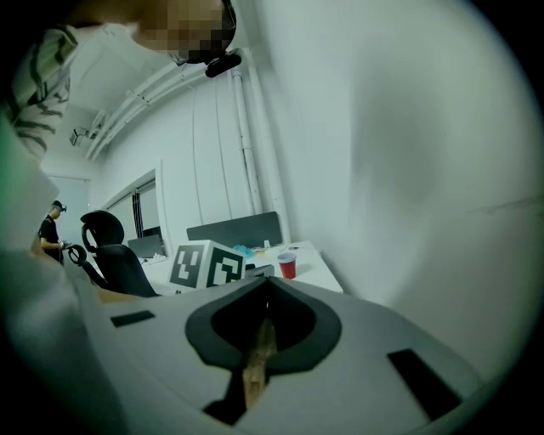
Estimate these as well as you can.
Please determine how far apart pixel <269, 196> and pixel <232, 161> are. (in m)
0.450
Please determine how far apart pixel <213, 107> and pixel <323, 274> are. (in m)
1.681
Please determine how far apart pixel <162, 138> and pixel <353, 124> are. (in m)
1.854
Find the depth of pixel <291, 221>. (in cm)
102.9
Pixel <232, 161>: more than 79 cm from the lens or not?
Yes
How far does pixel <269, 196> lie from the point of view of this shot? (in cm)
102.0
